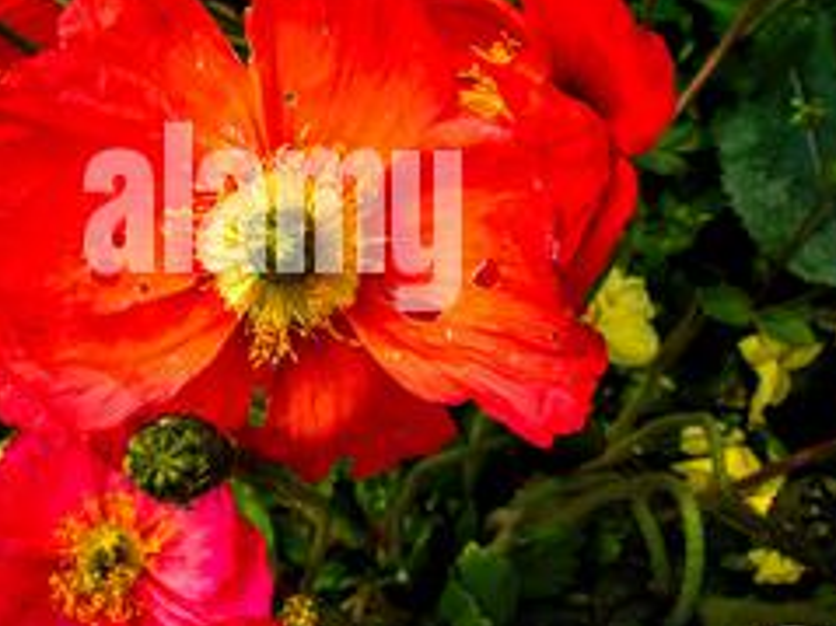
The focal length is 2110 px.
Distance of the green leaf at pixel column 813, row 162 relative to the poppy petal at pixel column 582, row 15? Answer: distance from the poppy petal at pixel column 582, row 15 to the green leaf at pixel column 813, row 162 is roughly 0.195 metres
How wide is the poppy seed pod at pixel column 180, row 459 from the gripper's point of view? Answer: The poppy seed pod at pixel column 180, row 459 has a width of 0.015 metres.
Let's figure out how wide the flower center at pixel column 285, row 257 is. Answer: Measured across, the flower center at pixel column 285, row 257 comes to 0.028 metres.
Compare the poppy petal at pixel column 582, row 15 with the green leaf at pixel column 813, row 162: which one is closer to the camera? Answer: Between the poppy petal at pixel column 582, row 15 and the green leaf at pixel column 813, row 162, the lens is nearest to the poppy petal.
